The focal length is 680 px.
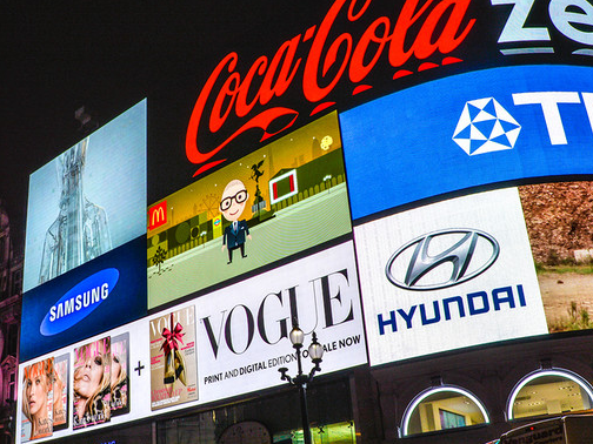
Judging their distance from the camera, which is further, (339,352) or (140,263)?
(140,263)

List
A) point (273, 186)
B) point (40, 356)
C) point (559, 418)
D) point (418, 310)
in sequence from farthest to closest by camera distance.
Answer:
point (40, 356)
point (273, 186)
point (418, 310)
point (559, 418)

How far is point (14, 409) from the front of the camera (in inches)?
1592

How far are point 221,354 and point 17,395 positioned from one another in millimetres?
17466

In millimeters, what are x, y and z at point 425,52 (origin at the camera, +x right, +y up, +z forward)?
(5006, 6611, 26490)

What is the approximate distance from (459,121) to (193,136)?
14.9m

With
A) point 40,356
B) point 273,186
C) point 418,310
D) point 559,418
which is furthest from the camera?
point 40,356

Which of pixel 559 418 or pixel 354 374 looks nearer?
pixel 559 418

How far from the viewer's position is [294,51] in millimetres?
31897

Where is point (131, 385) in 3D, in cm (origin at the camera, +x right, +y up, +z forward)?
(-798, -792, 3245)

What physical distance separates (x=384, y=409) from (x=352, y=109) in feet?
38.8

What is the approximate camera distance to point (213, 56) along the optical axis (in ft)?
119

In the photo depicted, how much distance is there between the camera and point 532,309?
70.7 feet

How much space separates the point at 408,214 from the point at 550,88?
6.82 meters

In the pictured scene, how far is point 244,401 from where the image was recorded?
27974 mm

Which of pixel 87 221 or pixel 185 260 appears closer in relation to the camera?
pixel 185 260

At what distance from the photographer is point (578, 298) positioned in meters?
21.5

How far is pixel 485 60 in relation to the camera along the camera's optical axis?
2530cm

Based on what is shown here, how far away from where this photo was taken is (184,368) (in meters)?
30.3

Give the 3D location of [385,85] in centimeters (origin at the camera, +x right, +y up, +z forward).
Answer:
(352, 543, 2697)

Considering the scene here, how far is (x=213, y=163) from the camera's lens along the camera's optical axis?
107 ft

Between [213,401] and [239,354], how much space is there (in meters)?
2.40

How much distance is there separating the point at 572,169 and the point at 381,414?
35.4 ft
